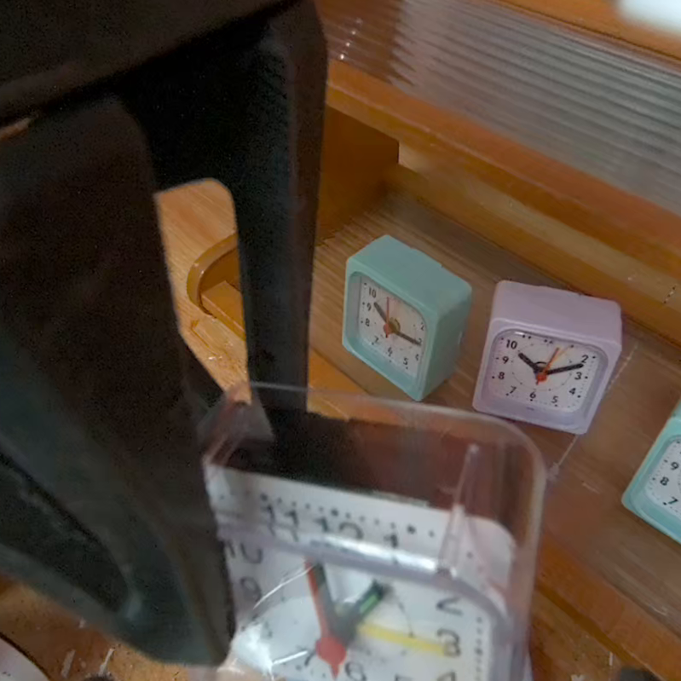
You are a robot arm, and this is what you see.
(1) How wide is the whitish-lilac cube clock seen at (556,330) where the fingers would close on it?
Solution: roughly 5.9cm
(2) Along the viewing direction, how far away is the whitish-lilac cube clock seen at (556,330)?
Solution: roughly 26.5cm
